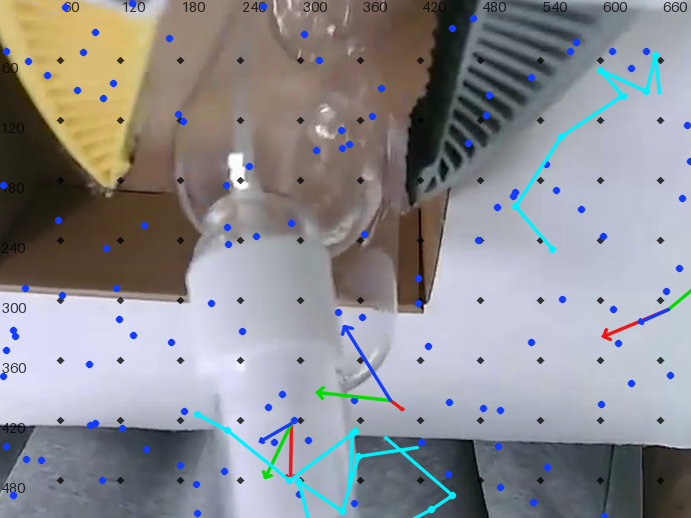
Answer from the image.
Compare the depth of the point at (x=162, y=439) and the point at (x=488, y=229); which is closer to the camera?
the point at (x=488, y=229)
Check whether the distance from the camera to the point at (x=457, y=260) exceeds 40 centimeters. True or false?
false
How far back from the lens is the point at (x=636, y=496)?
40.9 centimeters
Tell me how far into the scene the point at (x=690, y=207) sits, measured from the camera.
23.8 centimeters
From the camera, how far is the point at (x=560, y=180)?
23.0 centimeters
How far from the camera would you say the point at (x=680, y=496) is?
120.8 centimeters
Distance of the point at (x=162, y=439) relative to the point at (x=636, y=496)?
35.3 centimeters
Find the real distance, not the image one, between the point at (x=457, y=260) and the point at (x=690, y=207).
9.9 centimeters
